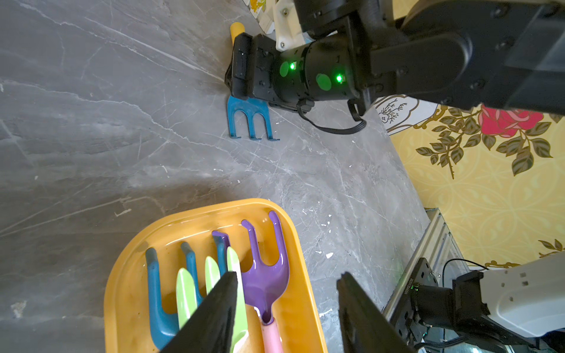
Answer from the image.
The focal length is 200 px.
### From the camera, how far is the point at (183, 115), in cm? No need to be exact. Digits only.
26

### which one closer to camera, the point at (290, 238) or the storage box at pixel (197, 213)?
storage box at pixel (197, 213)

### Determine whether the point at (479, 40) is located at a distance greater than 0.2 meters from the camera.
no

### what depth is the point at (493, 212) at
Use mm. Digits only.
520

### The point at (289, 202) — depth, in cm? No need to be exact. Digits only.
31

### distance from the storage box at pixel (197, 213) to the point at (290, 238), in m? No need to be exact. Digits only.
0.10

